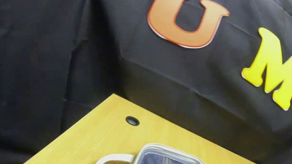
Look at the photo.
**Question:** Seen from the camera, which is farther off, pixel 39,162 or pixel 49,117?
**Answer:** Pixel 49,117.

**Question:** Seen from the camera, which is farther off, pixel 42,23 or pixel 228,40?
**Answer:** Pixel 228,40.

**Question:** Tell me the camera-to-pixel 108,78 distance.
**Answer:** Approx. 0.623 m.

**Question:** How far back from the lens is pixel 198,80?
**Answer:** Approx. 0.569 m.

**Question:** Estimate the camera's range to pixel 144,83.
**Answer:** Approx. 0.602 m.

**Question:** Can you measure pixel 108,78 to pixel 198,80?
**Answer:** Approx. 0.359 m.

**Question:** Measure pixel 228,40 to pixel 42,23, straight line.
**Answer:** Approx. 0.683 m.

